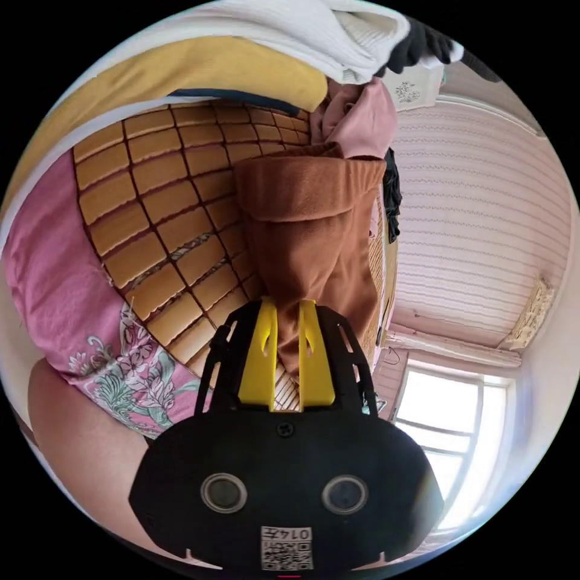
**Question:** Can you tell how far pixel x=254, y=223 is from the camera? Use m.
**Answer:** approximately 0.116 m

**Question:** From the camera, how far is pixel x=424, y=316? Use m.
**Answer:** approximately 1.860 m

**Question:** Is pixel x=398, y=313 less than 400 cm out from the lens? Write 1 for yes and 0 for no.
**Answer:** 1

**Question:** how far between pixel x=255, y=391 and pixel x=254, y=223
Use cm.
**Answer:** approximately 10.7 cm

